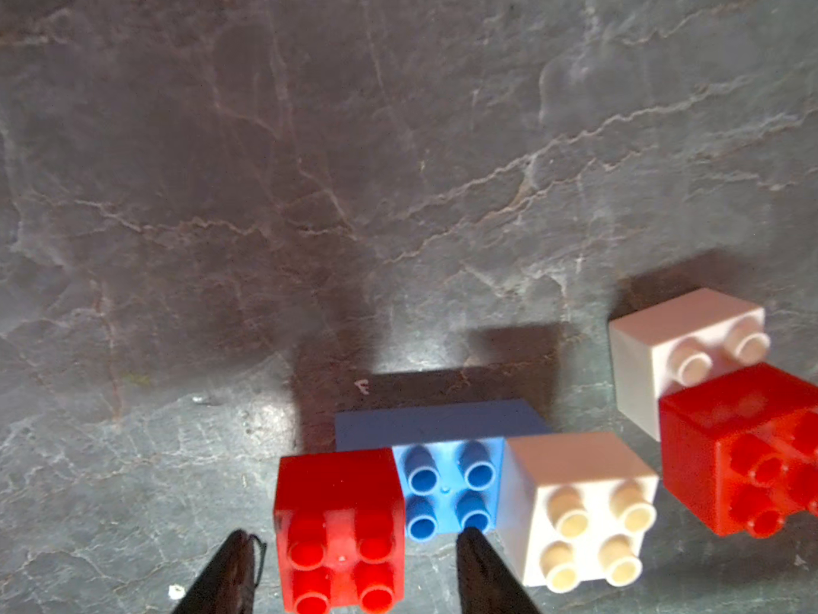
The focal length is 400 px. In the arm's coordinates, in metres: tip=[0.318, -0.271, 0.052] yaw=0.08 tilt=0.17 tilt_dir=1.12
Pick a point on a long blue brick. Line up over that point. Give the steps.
Long blue brick: at (442, 428)
Where the gripper would land: (355, 550)
Offset right in the picture ≈ 0.029 m
Offset up in the picture ≈ 0.012 m
Picture right, in the arm's axes = (cos(yaw), sin(yaw)) = (cos(0.08), sin(0.08)) = (0.997, 0.080)
Picture up, in the arm's axes = (-sin(yaw), cos(yaw)) = (-0.080, 0.997)
Move = offset right × picture right + offset up × picture up = 0.029 × (0.997, 0.080) + 0.012 × (-0.080, 0.997) = (0.028, 0.014) m
New position = tip + move = (0.318, -0.271) + (0.028, 0.014) = (0.346, -0.257) m
Length of the move = √(0.028² + 0.014²) = 0.031 m
Lined up already (within 0.02 m)? 0.031 ≥ 0.02, so no
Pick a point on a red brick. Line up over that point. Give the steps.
Red brick: at (340, 532)
Where the gripper would land: (355, 550)
Offset right in the picture ≈ -0.003 m
Offset up in the picture ≈ 0.005 m
Picture right, in the arm's axes = (cos(yaw), sin(yaw)) = (cos(0.08), sin(0.08)) = (0.997, 0.080)
Picture up, in the arm's axes = (-sin(yaw), cos(yaw)) = (-0.080, 0.997)
Move = offset right × picture right + offset up × picture up = -0.003 × (0.997, 0.080) + 0.005 × (-0.080, 0.997) = (-0.003, 0.005) m
New position = tip + move = (0.318, -0.271) + (-0.003, 0.005) = (0.315, -0.266) m
Length of the move = √((-0.003)² + 0.005²) = 0.006 m
Lined up already (within 0.02 m)? 0.006 < 0.02, so yes
